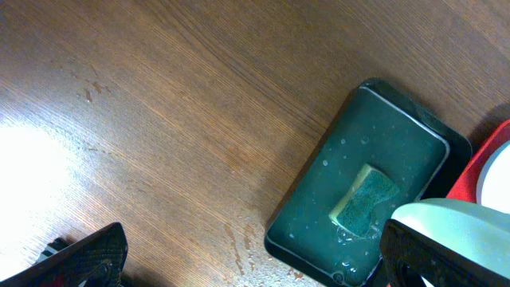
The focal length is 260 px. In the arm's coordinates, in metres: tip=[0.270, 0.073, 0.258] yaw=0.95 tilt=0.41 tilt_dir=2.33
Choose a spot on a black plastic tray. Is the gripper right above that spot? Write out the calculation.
Black plastic tray: pixel (374, 151)
Going straight down, the gripper lands at: (239, 156)
Offset right in the image ≈ 0.197 m
Offset up in the image ≈ 0.008 m
Image right, in the arm's axes = (cos(yaw), sin(yaw)) = (cos(0.95), sin(0.95)) = (0.582, 0.813)
Image up, in the arm's axes = (-sin(yaw), cos(yaw)) = (-0.813, 0.582)
Move = offset right × image right + offset up × image up = 0.197 × (0.582, 0.813) + 0.008 × (-0.813, 0.582) = (0.108, 0.165) m
Goal = tip + move = (0.270, 0.073) + (0.108, 0.165) = (0.378, 0.238) m
Distance to move = √(0.108² + 0.165²) = 0.197 m
Lined up (within 0.02 m)? 0.197 ≥ 0.02, so no
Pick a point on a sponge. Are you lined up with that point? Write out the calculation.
Sponge: pixel (364, 202)
Going straight down, the gripper lands at: (239, 156)
Offset right in the image ≈ 0.175 m
Offset up in the image ≈ -0.061 m
Image right, in the arm's axes = (cos(yaw), sin(yaw)) = (cos(0.95), sin(0.95)) = (0.582, 0.813)
Image up, in the arm's axes = (-sin(yaw), cos(yaw)) = (-0.813, 0.582)
Move = offset right × image right + offset up × image up = 0.175 × (0.582, 0.813) + (-0.061) × (-0.813, 0.582) = (0.151, 0.107) m
Goal = tip + move = (0.270, 0.073) + (0.151, 0.107) = (0.421, 0.180) m
Distance to move = √(0.151² + 0.107²) = 0.185 m
Lined up (within 0.02 m)? 0.185 ≥ 0.02, so no
